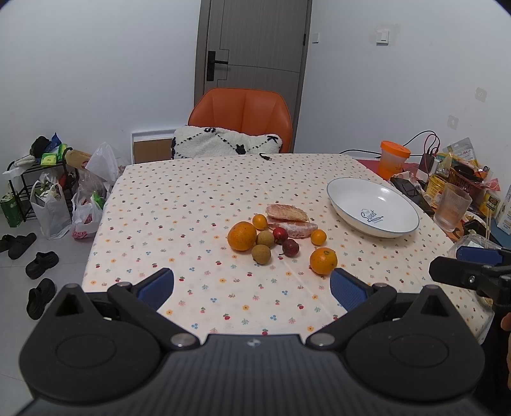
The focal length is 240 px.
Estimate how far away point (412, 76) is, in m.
0.838
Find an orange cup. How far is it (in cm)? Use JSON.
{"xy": [394, 153], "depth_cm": 60.3}
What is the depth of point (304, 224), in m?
0.384
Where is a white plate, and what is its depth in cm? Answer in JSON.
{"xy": [373, 208], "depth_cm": 47.9}
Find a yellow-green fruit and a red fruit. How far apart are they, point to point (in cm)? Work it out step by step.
Yellow-green fruit: at (261, 253), depth: about 32.1 cm
Red fruit: at (281, 236), depth: about 35.8 cm
Difference across the image: about 3.7 cm
Depth difference = 35.8 - 32.1 = 3.7 cm
Straight-line distance = sqrt(difference across the image^2 + depth difference^2) = sqrt(3.7^2 + 3.7^2) = 5.2 cm
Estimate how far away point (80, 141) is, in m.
1.431
